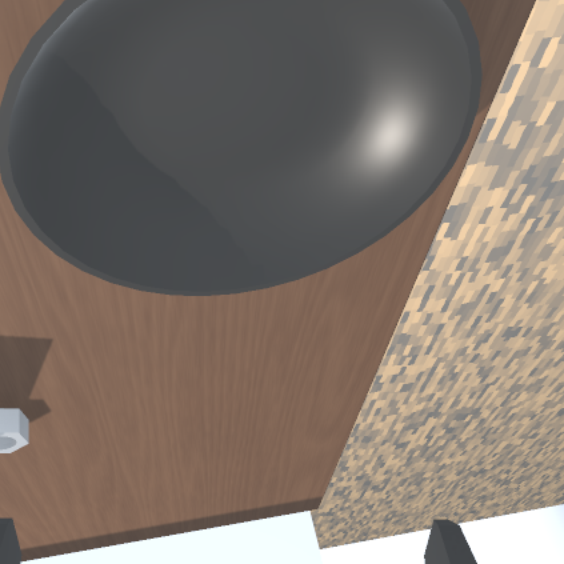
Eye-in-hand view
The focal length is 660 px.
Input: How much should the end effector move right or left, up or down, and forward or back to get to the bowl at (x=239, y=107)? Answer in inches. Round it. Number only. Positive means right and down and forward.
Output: [+0, -1, +5]
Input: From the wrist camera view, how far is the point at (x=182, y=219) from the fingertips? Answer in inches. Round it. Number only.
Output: 6
